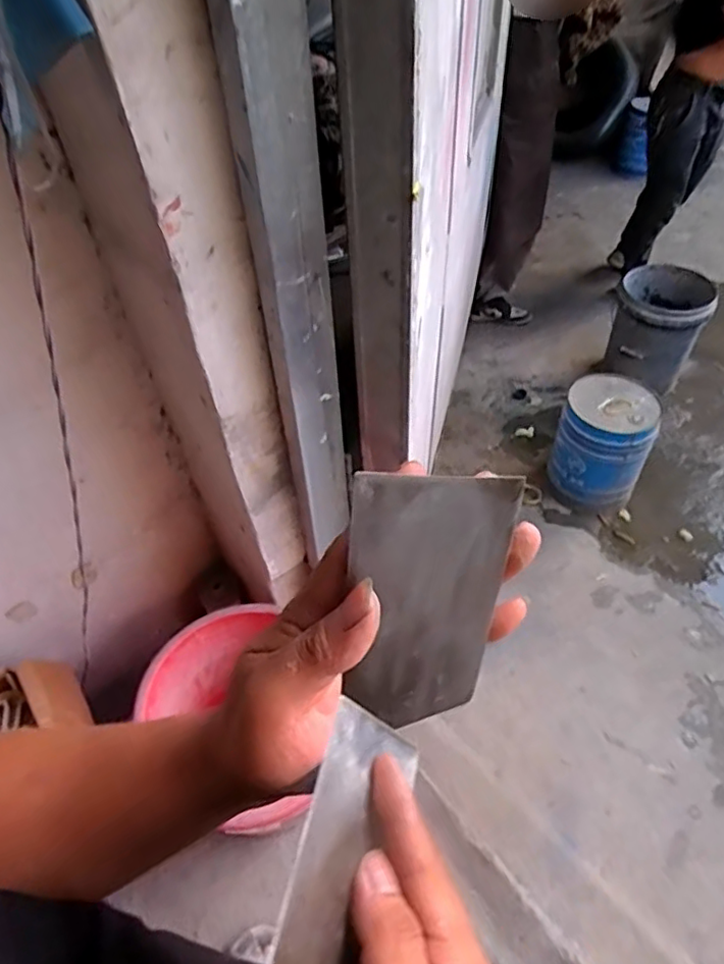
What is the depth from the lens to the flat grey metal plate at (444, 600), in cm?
26.0
